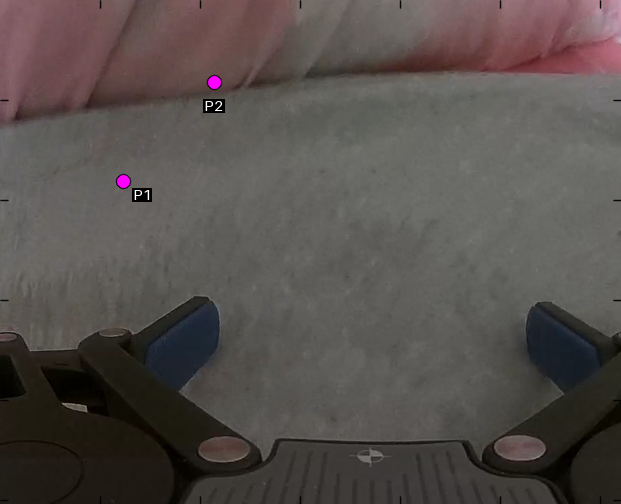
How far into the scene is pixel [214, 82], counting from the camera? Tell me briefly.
Looks like 23.9 centimetres.
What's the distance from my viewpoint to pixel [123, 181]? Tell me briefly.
Depth: 21.3 centimetres.
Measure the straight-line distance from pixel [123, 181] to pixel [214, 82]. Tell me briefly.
About 7.0 centimetres, straight-line.
